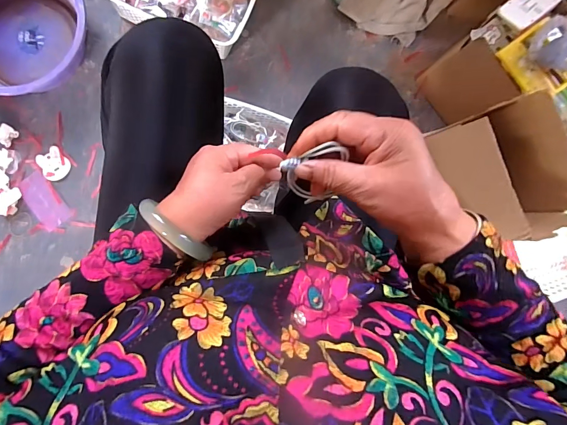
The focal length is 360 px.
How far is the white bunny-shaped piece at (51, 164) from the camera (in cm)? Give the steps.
Opposite edges: (46, 152), (64, 179)
True size ≈ 7.0 cm
Size in the image = √((64 − 46)² + (179 − 152)²) = 32 px
Depth = focal length × true size / size in the image = 360 × 7.0 / 32 = 78.8 cm
